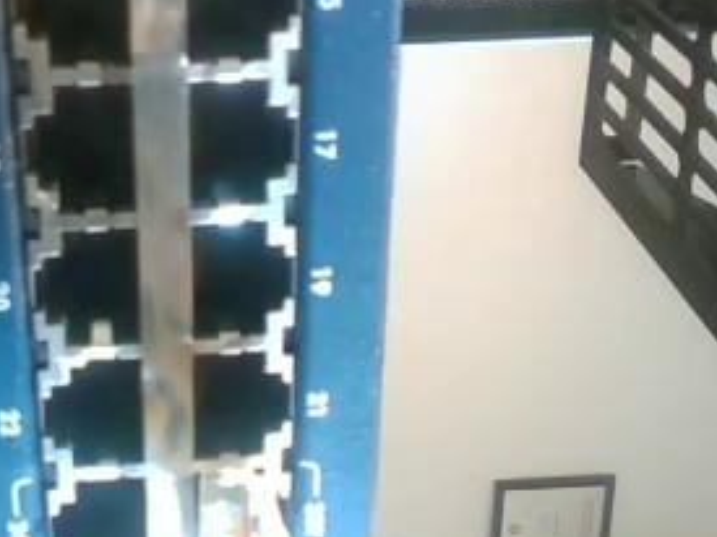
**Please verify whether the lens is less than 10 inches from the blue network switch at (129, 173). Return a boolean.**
True

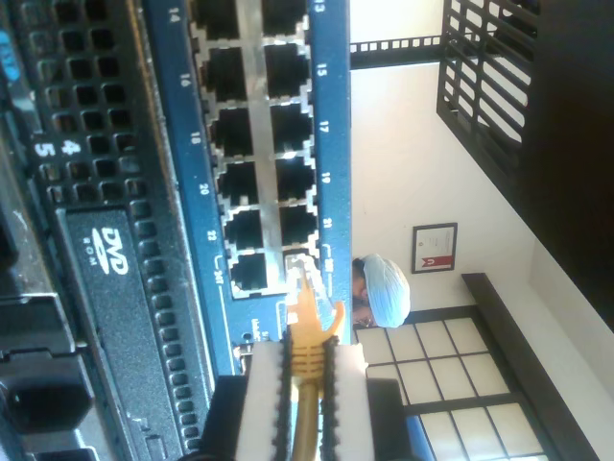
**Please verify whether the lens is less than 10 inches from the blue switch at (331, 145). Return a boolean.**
True

